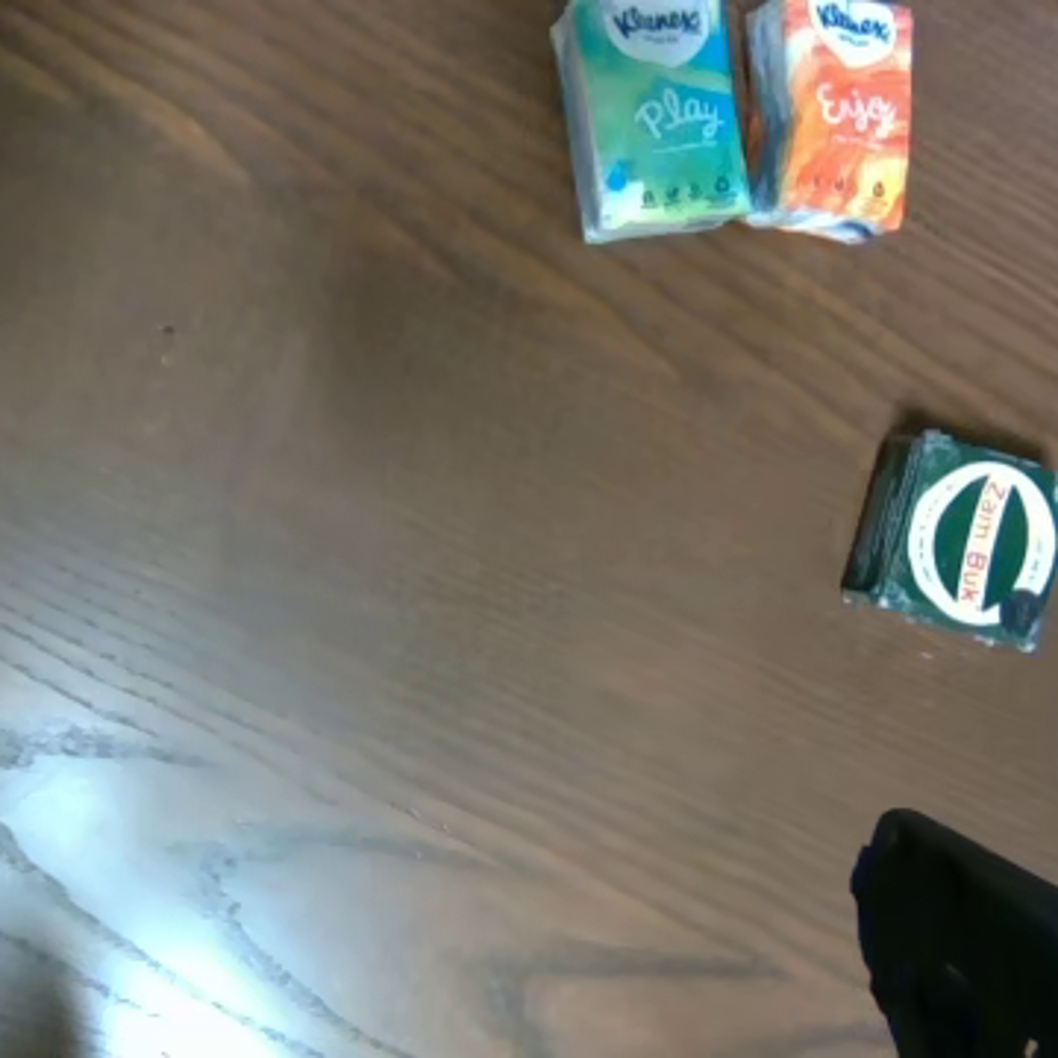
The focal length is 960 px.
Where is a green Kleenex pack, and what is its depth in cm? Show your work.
Location: (648, 72)
Endpoints: (567, 124), (733, 102)
Size in the image = √((733 - 567)² + (124 - 102)²) = 167 px
Physical size ≈ 5.2 cm
Depth = focal length × physical size / size in the image = 960 × 5.2 / 167 = 29.9 cm
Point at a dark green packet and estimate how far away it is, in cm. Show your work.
Location: (959, 545)
Endpoints: (868, 509), (1057, 564)
Size in the image = √((1057 - 868)² + (564 - 509)²) = 197 px
Physical size ≈ 6.7 cm
Depth = focal length × physical size / size in the image = 960 × 6.7 / 197 = 32.6 cm
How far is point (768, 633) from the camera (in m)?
0.342
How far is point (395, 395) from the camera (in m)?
0.324
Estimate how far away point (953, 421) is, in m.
0.348
